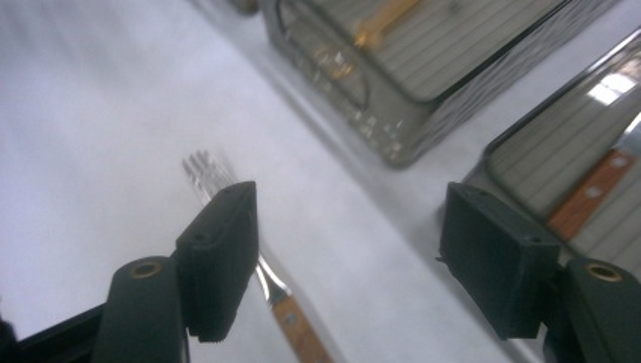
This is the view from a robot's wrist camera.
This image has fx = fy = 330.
* **pixel (x=272, y=224) vs pixel (x=357, y=62) closest:** Pixel (x=357, y=62)
* **pixel (x=337, y=70) vs pixel (x=145, y=34) closest:** Pixel (x=337, y=70)
* **pixel (x=145, y=106) vs pixel (x=445, y=300) closest:** Pixel (x=445, y=300)
* **pixel (x=174, y=198) observed depth:** 21.4 cm
